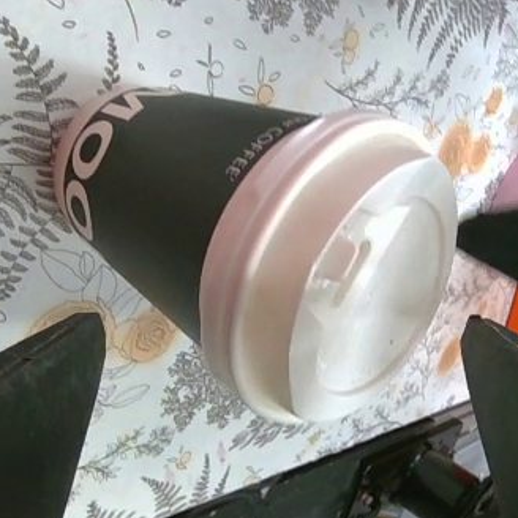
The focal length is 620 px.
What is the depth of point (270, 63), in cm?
26.9
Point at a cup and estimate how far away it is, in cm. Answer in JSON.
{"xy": [289, 236], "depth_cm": 13.8}
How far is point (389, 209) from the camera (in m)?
0.15
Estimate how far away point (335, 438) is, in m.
0.46
